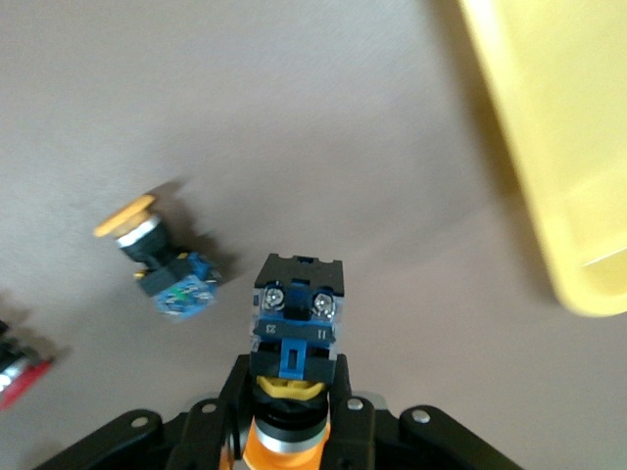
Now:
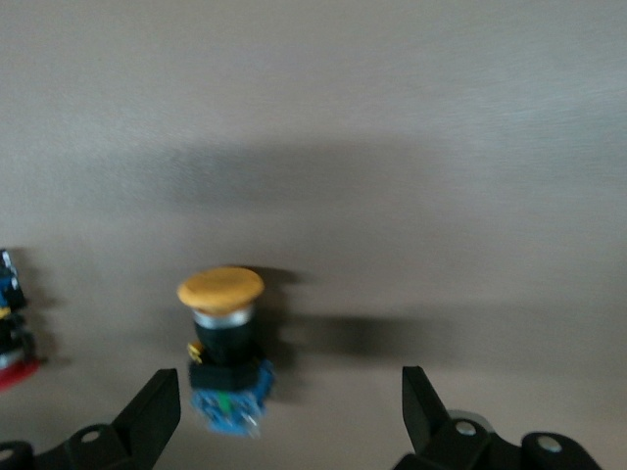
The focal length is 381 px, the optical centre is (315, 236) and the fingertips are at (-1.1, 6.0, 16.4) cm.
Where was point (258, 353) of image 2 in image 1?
[185, 251]
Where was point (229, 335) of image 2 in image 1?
[147, 242]
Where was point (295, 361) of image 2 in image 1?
[218, 245]
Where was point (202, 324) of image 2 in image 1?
[123, 245]
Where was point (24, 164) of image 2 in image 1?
out of view
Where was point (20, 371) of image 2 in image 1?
[35, 373]
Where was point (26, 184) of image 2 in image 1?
out of view
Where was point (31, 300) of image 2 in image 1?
[10, 320]
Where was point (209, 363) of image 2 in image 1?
[150, 273]
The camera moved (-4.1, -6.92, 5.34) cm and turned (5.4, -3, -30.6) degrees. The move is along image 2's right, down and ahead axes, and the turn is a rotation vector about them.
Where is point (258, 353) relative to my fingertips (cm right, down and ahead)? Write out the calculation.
In image 1: (185, 251)
Lens distortion: small
Corrected for the turn = (185, 251) rotated by (-5.4, 3, 30.6) degrees = (207, 223)
Shift in y = 223 - 353 = -130 px
Pixels from centre = 223 - 236 = -13 px
Depth = (focal length * move down - pixels from centre * move ahead) / shift = (381 * (-6.92) - (-13) * 5.34) / (-130) = (-2636.52 - (-69.42)) / (-130) = -2567.1 / (-130) = 19.7 cm
Right of the camera = (x - centre x) * depth / focal length = (258 - 315) * 19.7 / 381 = -2.9 cm
Down from the camera = (y - centre y) * depth / focal length = (353 - 236) * 19.7 / 381 = 6.0 cm
Offset = (right, down, depth) - fingertips = (-2.9, 6.0, 19.7) - (-1.1, 6.0, 16.4) = (-1.8, 0.0, 3.3) cm
Between the fingers? no
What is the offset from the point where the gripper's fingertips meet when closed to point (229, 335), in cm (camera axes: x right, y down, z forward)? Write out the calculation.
In image 1: (147, 242)
Lens distortion: small
Corrected for the turn = (147, 242) rotated by (-5.4, 3, 30.6) degrees = (181, 197)
Shift in y = 197 - 335 = -138 px
Pixels from centre = 197 - 236 = -39 px
Depth = (focal length * move down - pixels from centre * move ahead) / shift = (381 * (-6.92) - (-39) * 5.34) / (-138) = (-2636.52 - (-208.26)) / (-138) = -2428.26 / (-138) = 17.6 cm
Right of the camera = (x - centre x) * depth / focal length = (229 - 315) * 17.6 / 381 = -4.0 cm
Down from the camera = (y - centre y) * depth / focal length = (335 - 236) * 17.6 / 381 = 4.6 cm
Offset = (right, down, depth) - fingertips = (-4.0, 4.6, 17.6) - (-1.1, 6.0, 16.4) = (-2.9, -1.4, 1.2) cm
Between the fingers? maybe
